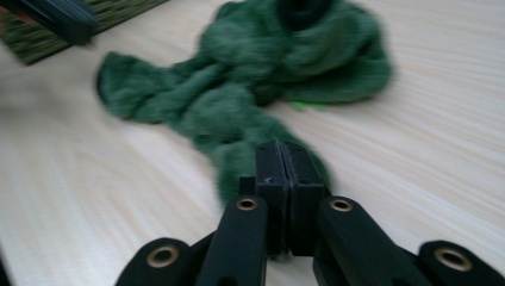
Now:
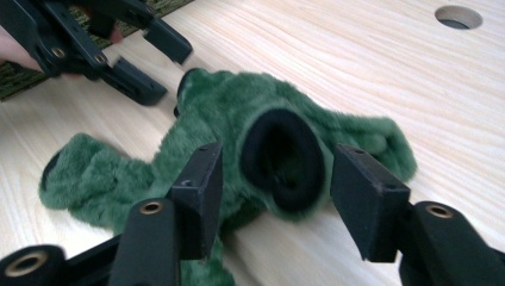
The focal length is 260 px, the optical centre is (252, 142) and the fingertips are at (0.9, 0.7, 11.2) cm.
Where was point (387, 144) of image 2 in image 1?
[358, 52]
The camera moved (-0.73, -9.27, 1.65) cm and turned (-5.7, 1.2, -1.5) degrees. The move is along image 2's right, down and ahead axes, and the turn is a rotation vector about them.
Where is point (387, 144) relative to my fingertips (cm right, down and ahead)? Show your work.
Match in image 1: (358, 52)
Lens distortion: small
Without the rotation = (358, 52) rotated by (5.7, -1.2, 1.5) degrees = (359, 26)
Shift in y = 26 - 144 = -118 px
Pixels from centre = 26 - 142 = -116 px
Depth = (focal length * move down - pixels from centre * move ahead) / shift = (260 * (-9.27) - (-116) * 1.65) / (-118) = (-2410.2 - (-191.4)) / (-118) = -2218.8 / (-118) = 18.8 cm
Right of the camera = (x - centre x) * depth / focal length = (387 - 252) * 18.8 / 260 = 9.8 cm
Down from the camera = (y - centre y) * depth / focal length = (144 - 142) * 18.8 / 260 = 0.1 cm
From the fingertips = (right, down, depth) - fingertips = (9.8, 0.1, 18.8) - (0.9, 0.7, 11.2) = (8.9, -0.6, 7.6) cm
Would the fingertips close on that exact spot? no
